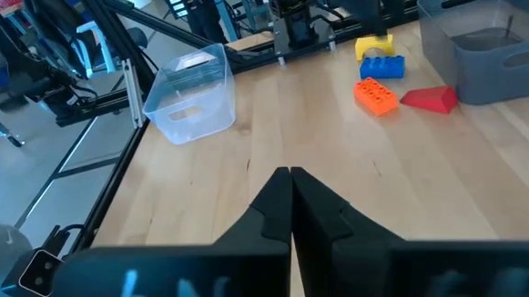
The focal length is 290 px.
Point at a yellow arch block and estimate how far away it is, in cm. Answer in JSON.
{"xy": [373, 43], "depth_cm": 51.0}
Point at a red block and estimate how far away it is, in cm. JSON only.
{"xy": [436, 100], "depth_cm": 37.8}
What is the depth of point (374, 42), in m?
0.51
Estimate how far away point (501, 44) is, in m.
0.44
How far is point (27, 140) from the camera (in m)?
2.78
